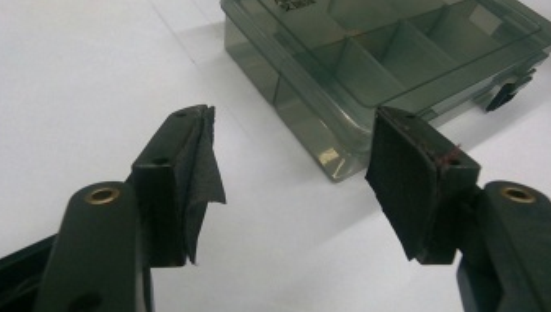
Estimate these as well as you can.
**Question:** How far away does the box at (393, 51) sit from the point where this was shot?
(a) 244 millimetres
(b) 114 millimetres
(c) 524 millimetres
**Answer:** (a) 244 millimetres

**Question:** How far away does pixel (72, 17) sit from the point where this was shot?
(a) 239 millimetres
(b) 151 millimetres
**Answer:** (a) 239 millimetres

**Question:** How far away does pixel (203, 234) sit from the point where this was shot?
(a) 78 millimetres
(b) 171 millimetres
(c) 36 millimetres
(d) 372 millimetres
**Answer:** (b) 171 millimetres

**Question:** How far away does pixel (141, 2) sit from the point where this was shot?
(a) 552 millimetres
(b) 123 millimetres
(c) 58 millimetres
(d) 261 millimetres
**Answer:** (d) 261 millimetres

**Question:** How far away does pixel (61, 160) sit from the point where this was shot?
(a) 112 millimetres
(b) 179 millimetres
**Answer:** (b) 179 millimetres

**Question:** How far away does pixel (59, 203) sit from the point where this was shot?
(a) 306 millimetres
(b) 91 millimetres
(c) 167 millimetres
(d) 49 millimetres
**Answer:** (c) 167 millimetres

